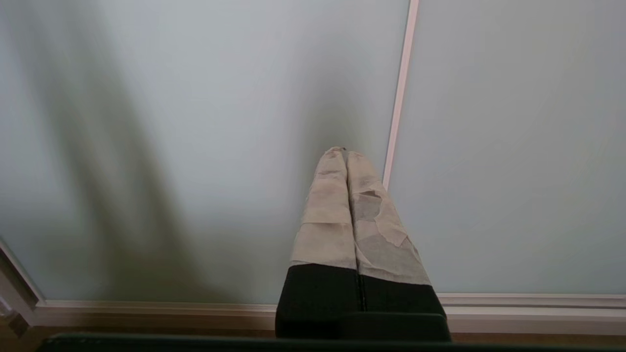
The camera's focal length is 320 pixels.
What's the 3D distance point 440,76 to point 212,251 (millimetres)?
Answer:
Approximately 632 mm
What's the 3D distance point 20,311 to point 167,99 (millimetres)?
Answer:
Approximately 730 mm
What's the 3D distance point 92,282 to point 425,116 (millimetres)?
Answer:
Approximately 913 mm
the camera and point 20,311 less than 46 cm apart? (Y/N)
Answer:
N
